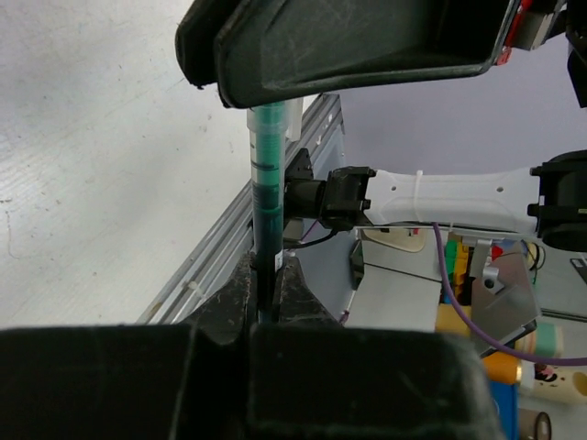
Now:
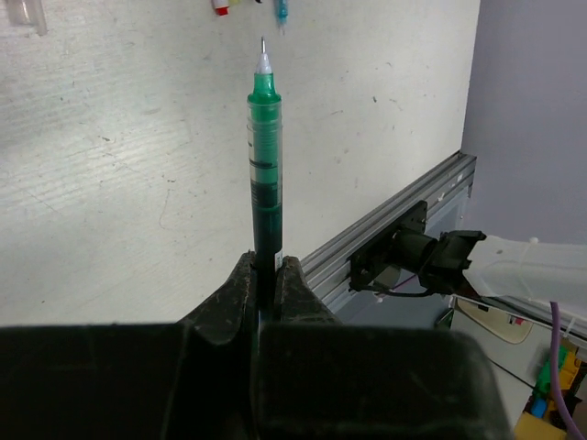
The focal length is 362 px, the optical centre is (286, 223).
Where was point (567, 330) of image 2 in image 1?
[450, 225]
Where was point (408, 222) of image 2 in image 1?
[295, 172]
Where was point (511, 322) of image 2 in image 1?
[410, 234]
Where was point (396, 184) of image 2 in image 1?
hidden
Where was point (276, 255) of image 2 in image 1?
on the gripper
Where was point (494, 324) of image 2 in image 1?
[398, 241]
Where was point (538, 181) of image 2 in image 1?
[395, 102]
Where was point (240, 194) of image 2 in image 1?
[104, 193]
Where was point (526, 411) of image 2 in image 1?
[440, 302]
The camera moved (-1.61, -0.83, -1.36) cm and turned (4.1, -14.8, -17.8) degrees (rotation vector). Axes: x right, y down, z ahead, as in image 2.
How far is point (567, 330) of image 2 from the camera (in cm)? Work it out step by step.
Same point in image 1: (450, 225)
Lens distortion: small
Without the rotation = (450, 225) rotated by (-4.1, 14.8, 17.8) degrees = (566, 329)
Parallax in x = 566 − 567 = -1 px, too small to triangulate
Estimated depth ≈ 70.1 cm
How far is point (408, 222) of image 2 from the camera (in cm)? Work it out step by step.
Same point in image 1: (295, 172)
Lens distortion: small
Without the rotation = (295, 172) rotated by (-4.1, 14.8, 17.8) degrees = (401, 216)
Parallax in x = 401 − 408 = -7 px, too small to triangulate
Estimated depth ≈ 58.6 cm
